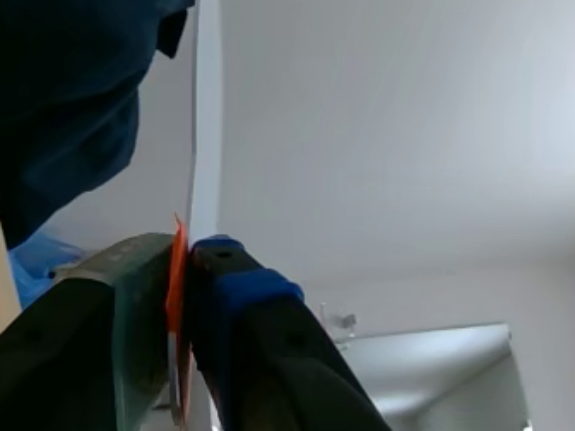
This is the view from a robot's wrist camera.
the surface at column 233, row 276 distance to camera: 106 millimetres
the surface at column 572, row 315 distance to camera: 2504 millimetres
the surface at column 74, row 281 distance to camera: 99 millimetres
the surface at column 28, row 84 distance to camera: 498 millimetres
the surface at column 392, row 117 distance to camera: 1634 millimetres
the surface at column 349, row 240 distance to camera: 2248 millimetres
